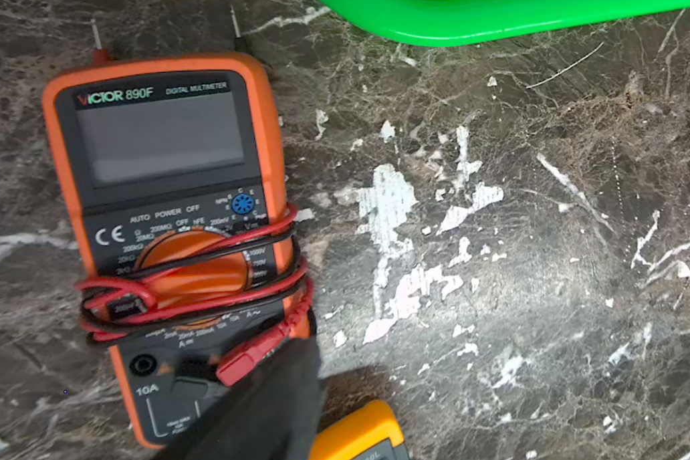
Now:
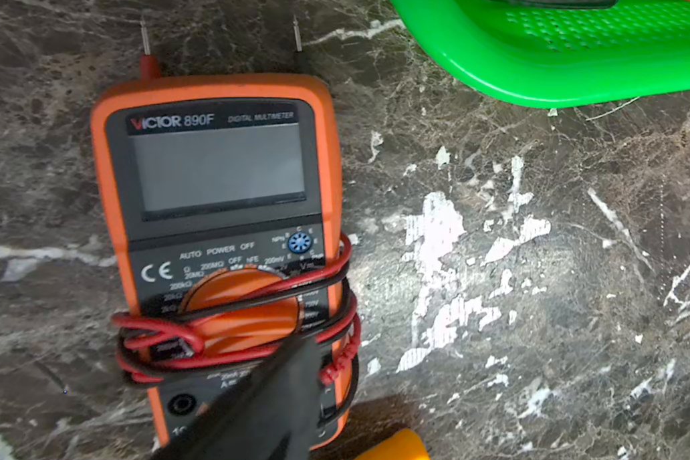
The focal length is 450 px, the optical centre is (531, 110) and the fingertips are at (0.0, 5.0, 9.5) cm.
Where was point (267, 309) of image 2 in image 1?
[215, 267]
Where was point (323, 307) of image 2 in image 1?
[271, 266]
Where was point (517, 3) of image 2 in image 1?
out of view
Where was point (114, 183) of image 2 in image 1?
[66, 155]
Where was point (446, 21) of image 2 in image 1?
out of view
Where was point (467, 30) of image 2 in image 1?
out of view
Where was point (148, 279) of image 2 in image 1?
[102, 243]
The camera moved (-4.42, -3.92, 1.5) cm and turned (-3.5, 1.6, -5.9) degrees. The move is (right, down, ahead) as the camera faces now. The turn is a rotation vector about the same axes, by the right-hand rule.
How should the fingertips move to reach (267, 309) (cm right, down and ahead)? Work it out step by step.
Same point in image 1: (215, 267)
Lens distortion: small
Without the rotation = (215, 267) rotated by (3.5, -1.6, 5.9) degrees = (188, 206)
Shift in y = 206 - 309 = -103 px
Pixels from centre = 206 - 110 = 96 px
Depth = (focal length × move down - pixels from centre × move ahead) / shift = (450 × (-3.92) - 96 × 1.5) / (-103) = (-1764 - 144) / (-103) = -1908 / (-103) = 18.5 cm
Right of the camera ≈ -10.9 cm
Down from the camera ≈ 7.7 cm
Offset = (right, down, depth) - fingertips = (-10.9, 7.7, 18.5) - (0.0, 5.0, 9.5) = (-10.9, 2.7, 9.0) cm
If I closed now, would that point be between the fingertips? no
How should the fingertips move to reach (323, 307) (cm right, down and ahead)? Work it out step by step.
Same point in image 1: (271, 266)
Lens distortion: small
Without the rotation = (271, 266) rotated by (3.5, -1.6, 5.9) degrees = (245, 210)
Shift in y = 210 - 307 = -97 px
Pixels from centre = 210 - 110 = 100 px
Depth = (focal length × move down - pixels from centre × move ahead) / shift = (450 × (-3.92) - 100 × 1.5) / (-97) = (-1764 - 150) / (-97) = -1914 / (-97) = 19.7 cm
Right of the camera ≈ -9.1 cm
Down from the camera ≈ 8.1 cm
Offset = (right, down, depth) - fingertips = (-9.1, 8.1, 19.7) - (0.0, 5.0, 9.5) = (-9.1, 3.1, 10.2) cm
If I closed now, would that point be between the fingertips? no
